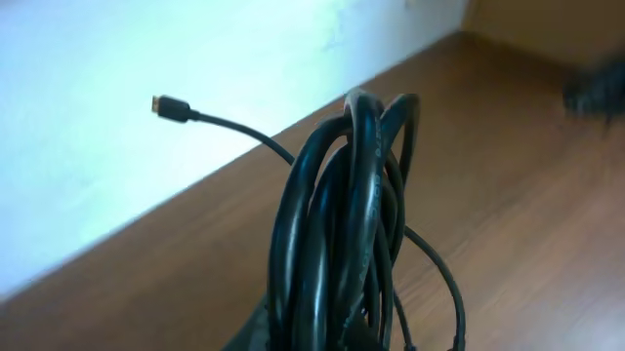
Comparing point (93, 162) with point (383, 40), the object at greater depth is point (383, 40).
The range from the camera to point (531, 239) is 46 centimetres.
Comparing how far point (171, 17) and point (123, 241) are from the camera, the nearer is point (171, 17).
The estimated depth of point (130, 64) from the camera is 44 centimetres.
